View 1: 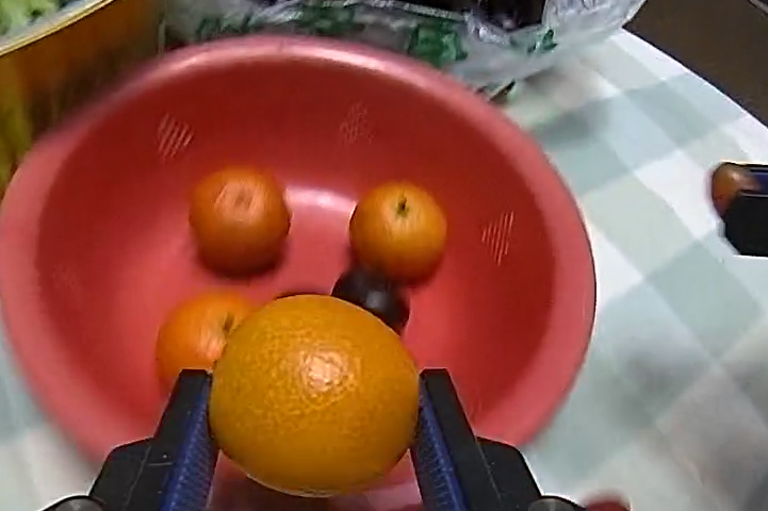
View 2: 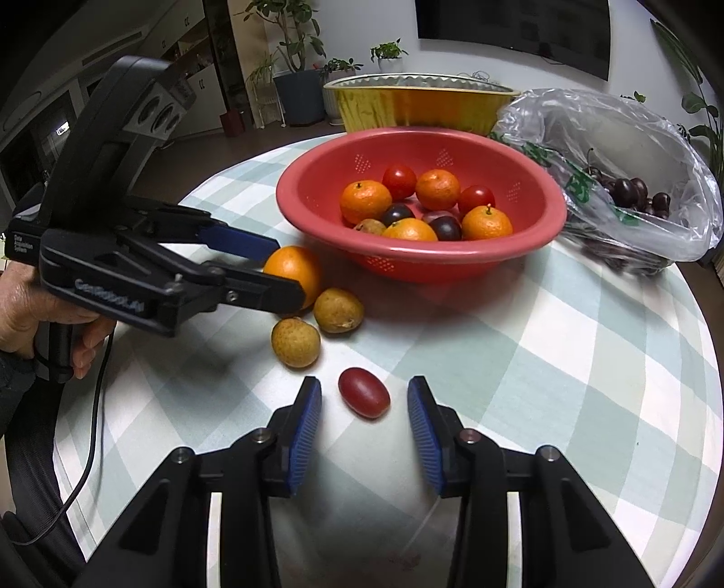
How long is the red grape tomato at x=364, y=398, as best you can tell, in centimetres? ~2.8 centimetres
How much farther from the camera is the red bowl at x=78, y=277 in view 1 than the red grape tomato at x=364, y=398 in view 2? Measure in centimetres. 9.7 centimetres
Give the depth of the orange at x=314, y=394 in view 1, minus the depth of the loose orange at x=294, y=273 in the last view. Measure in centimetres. -4.8 centimetres
